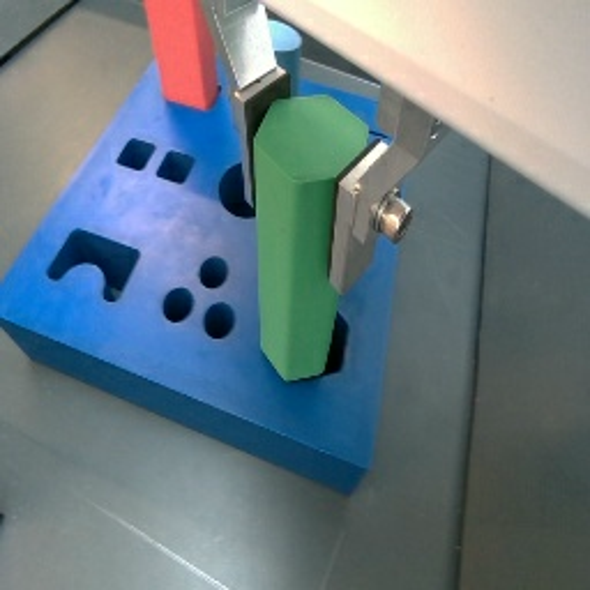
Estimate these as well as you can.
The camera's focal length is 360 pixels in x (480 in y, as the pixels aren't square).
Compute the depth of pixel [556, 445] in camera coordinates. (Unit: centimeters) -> 19.4 cm
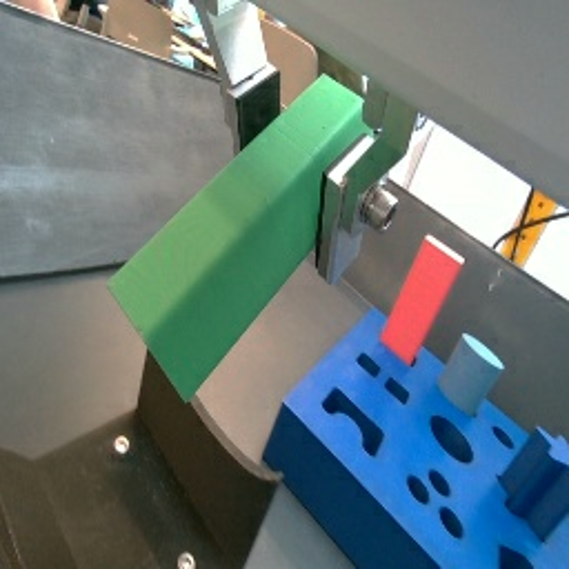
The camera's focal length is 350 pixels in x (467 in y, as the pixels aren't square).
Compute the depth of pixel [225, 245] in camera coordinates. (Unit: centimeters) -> 10.0 cm
